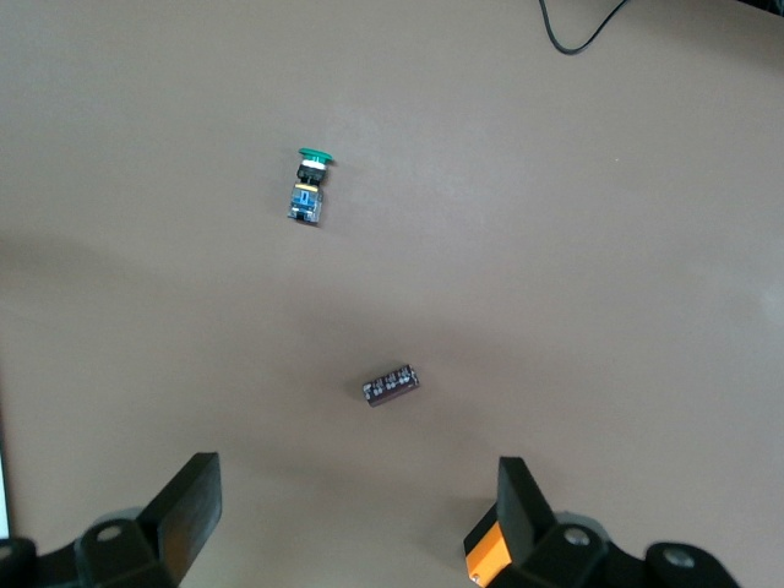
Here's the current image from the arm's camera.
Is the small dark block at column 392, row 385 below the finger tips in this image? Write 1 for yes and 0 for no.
0.
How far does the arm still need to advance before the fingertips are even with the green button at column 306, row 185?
That'd be 14.6 inches.
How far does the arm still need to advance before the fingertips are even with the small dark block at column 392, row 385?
That'd be 15.1 inches.
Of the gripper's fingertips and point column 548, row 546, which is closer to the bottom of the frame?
Point column 548, row 546 is closer to the bottom edge than the gripper's fingertips.
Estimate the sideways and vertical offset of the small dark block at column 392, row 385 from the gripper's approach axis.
Move 0.5 inches to the right and 3.5 inches down.
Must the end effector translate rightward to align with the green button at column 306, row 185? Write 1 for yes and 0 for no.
0
